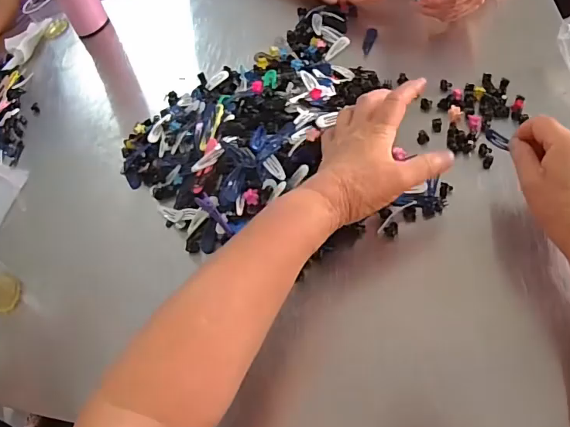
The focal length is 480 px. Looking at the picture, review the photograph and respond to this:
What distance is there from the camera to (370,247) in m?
0.435

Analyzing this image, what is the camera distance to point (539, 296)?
1.272 ft

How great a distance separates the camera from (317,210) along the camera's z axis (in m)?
0.356

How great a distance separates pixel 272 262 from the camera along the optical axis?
1.114 feet

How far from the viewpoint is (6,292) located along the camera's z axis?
490 mm

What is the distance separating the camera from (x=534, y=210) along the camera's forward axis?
1.099 feet

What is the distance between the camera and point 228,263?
0.324 metres

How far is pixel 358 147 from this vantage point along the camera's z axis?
37.4cm
